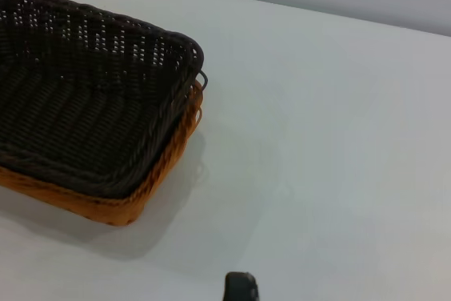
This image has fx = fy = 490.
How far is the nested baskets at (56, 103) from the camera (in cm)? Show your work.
True span ≈ 23.1 cm
Endpoints: (27, 194), (89, 6)
Span in the image = √((89 - 27)² + (194 - 6)²) = 198 px
Distance from the camera = focal length · true span / span in the image = 490 · 23.1 / 198 = 57.2 cm
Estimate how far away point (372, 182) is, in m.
0.573
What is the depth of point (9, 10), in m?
0.604
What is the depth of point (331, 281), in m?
0.505
